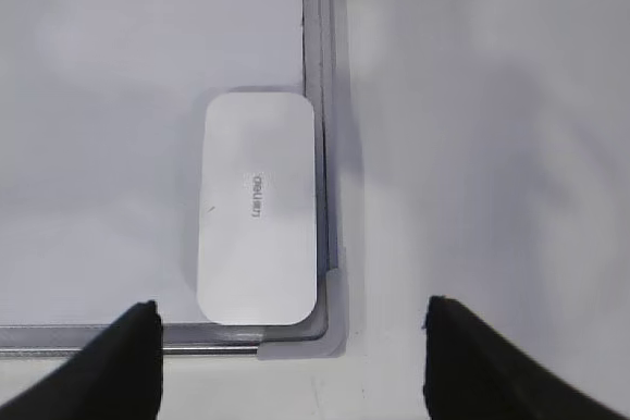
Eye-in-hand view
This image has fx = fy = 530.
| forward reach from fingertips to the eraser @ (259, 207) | 17 centimeters |
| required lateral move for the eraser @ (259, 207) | left |
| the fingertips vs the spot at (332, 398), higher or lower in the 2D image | higher |
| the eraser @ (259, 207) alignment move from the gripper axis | 1 centimeter to the left and 4 centimeters down |
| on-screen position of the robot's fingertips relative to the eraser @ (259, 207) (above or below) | below |
